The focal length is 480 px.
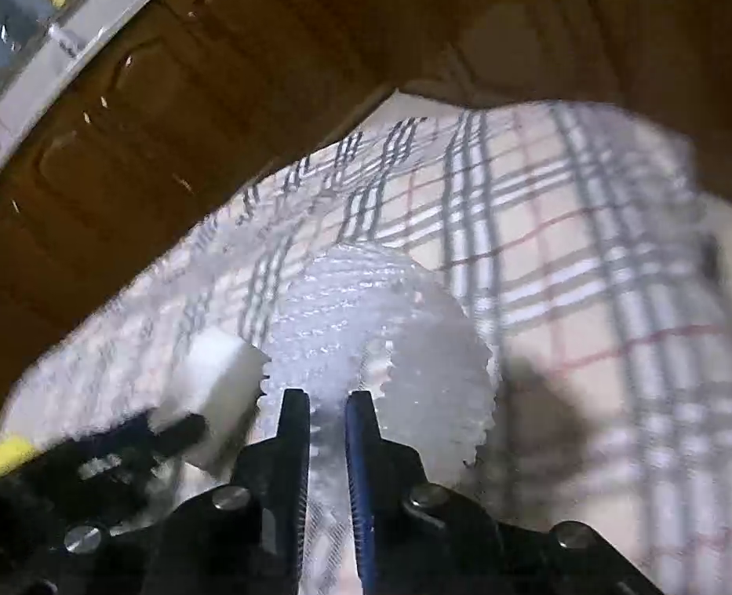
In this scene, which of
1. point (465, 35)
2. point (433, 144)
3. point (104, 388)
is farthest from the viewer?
point (465, 35)

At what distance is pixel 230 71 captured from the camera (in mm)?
1261

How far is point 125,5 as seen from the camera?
1.37 meters

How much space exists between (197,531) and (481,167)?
0.846 feet

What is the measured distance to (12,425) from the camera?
0.54m

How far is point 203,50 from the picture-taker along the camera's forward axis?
1.20 meters

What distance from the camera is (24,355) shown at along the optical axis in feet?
4.50

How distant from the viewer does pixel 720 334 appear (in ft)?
0.48

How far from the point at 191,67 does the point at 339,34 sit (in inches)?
18.18

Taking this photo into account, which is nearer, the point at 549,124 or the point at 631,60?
the point at 549,124

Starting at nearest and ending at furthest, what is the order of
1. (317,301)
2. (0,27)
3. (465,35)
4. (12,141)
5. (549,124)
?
1. (317,301)
2. (549,124)
3. (465,35)
4. (12,141)
5. (0,27)

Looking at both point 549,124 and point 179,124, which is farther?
point 179,124

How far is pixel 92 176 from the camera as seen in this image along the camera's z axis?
123.1cm

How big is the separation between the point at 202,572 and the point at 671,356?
0.528 ft

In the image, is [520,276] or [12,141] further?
[12,141]

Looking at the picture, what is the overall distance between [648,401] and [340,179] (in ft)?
1.22

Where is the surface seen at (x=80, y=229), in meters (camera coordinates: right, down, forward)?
(-0.871, -0.204, 1.287)

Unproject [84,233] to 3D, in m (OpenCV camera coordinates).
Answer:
(-0.861, -0.192, 1.296)

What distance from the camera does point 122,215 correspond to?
4.348 feet

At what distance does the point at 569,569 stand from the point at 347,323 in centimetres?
10.7

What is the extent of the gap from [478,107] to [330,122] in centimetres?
52.2

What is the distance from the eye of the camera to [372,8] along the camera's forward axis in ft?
3.54

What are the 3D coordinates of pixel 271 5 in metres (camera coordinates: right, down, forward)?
(-0.259, -0.851, 1.205)
